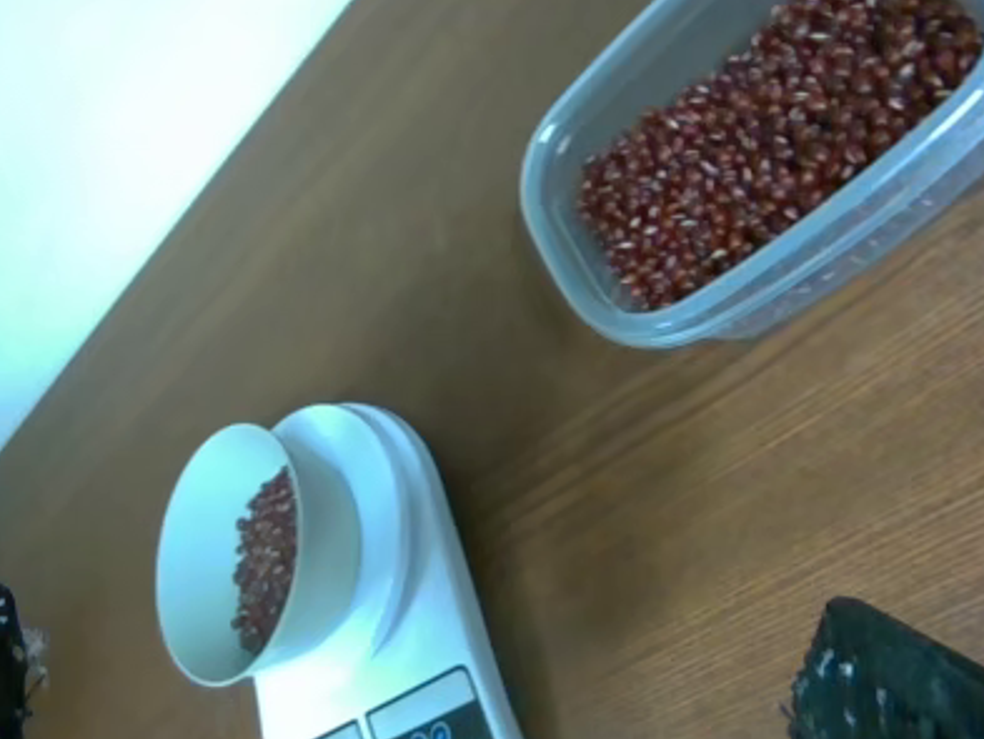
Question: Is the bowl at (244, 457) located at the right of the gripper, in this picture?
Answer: no

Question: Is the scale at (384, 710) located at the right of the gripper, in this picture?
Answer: no

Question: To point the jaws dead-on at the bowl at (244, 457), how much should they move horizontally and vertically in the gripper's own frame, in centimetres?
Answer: 9.6 centimetres left, 16.3 centimetres down

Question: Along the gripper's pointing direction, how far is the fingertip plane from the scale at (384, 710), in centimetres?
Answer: approx. 19.5 centimetres

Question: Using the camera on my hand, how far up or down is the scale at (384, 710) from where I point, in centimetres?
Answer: 24.0 centimetres down

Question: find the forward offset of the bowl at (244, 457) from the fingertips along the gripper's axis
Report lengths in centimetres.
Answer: approx. 28.7 centimetres

